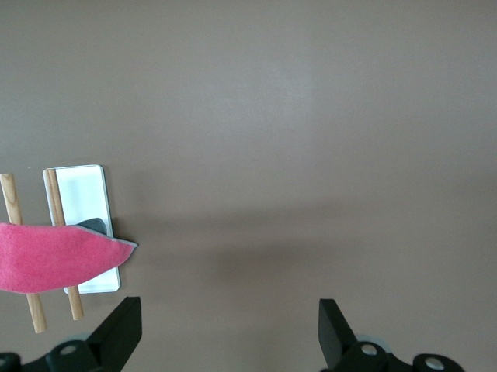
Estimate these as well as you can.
the towel at pixel column 43, row 259 lateral offset from jaws: 28cm to the left.
fingertip plane to the towel at pixel column 43, row 259: 25cm.
